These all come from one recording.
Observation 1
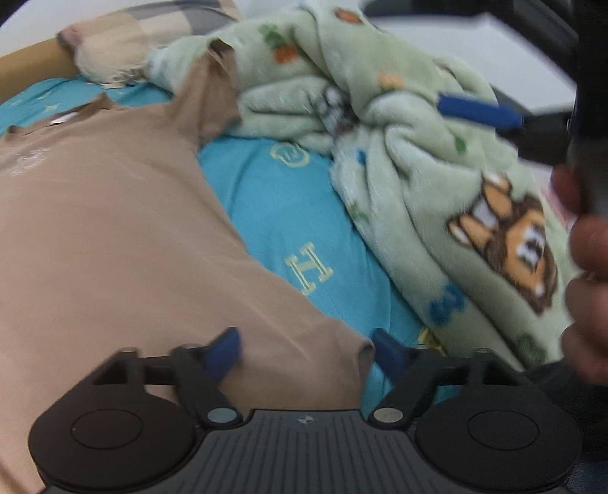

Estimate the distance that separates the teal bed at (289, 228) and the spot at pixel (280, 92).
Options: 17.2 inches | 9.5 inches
9.5 inches
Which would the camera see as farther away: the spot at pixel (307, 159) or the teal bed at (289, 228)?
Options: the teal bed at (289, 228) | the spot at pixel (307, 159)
the spot at pixel (307, 159)
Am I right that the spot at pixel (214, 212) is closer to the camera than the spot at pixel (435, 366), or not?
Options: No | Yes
No
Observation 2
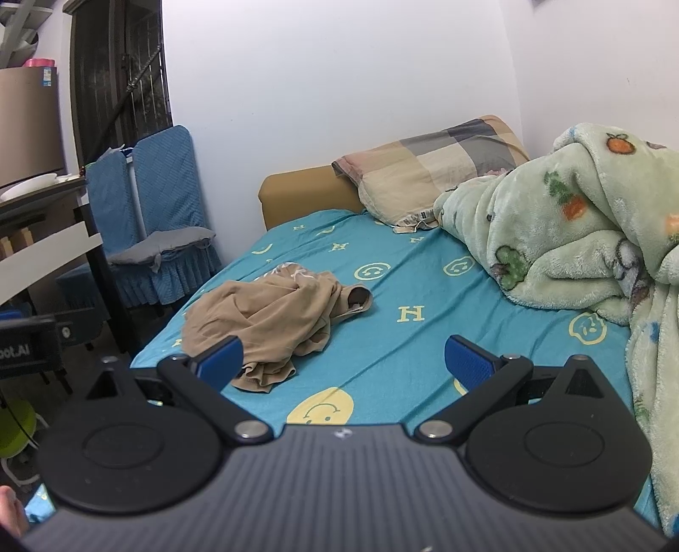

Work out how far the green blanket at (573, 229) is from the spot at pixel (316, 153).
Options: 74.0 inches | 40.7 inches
40.7 inches
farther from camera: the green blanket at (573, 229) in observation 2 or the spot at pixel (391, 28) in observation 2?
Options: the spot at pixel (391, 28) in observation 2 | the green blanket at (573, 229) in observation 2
the spot at pixel (391, 28) in observation 2
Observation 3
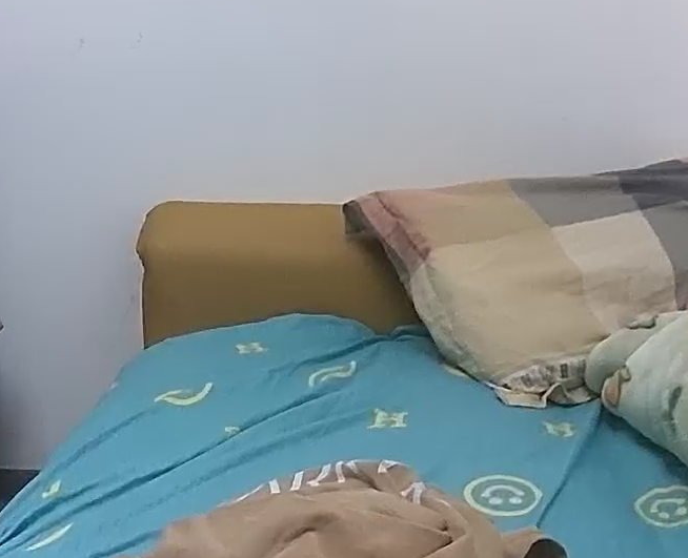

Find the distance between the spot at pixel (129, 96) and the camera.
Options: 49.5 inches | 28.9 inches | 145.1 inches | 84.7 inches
49.5 inches
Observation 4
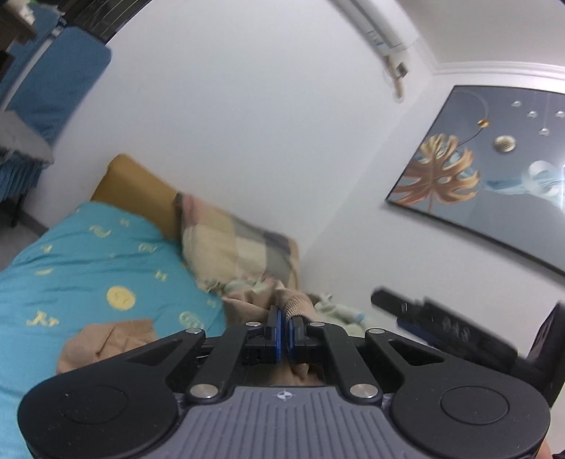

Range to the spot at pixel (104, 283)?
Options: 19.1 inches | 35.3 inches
19.1 inches
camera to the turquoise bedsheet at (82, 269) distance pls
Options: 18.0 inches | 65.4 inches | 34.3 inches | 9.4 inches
18.0 inches
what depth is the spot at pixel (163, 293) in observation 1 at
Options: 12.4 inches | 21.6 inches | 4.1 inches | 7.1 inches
7.1 inches
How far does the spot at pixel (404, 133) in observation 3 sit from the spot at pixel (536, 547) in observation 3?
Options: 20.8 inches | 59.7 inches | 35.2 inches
35.2 inches
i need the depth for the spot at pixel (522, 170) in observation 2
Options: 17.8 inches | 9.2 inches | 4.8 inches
17.8 inches
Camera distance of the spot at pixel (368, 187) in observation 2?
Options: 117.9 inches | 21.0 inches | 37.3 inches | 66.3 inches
37.3 inches
